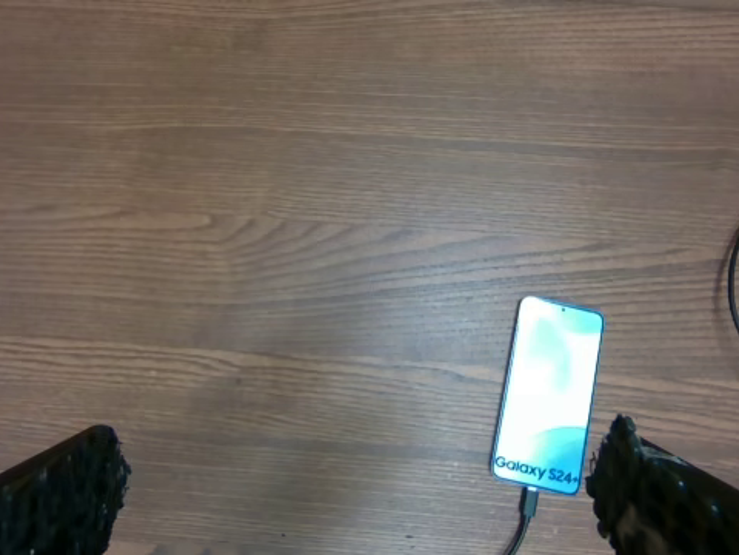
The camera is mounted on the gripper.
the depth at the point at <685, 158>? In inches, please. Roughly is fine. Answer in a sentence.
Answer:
The estimated depth of the point at <685, 158> from the camera is 19in.
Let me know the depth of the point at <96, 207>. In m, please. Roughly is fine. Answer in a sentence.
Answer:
The camera is separated from the point at <96, 207> by 0.46m.
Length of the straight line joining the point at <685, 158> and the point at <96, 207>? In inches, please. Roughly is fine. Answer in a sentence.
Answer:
The direct distance between the point at <685, 158> and the point at <96, 207> works out to 22in.
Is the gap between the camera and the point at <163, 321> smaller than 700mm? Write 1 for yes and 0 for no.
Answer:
1
